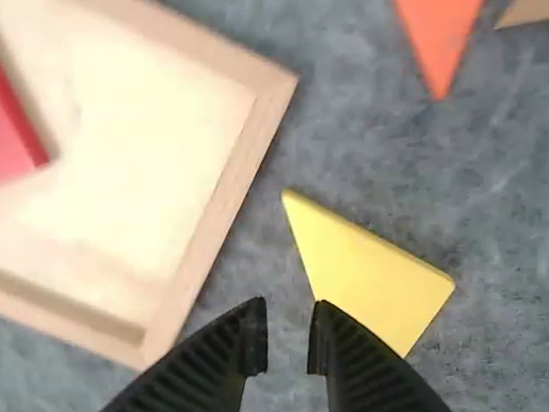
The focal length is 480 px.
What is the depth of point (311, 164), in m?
0.168
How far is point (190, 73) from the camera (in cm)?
15.6
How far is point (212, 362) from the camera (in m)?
0.101
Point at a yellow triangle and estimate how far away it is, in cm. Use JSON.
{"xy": [366, 272], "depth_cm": 17.3}
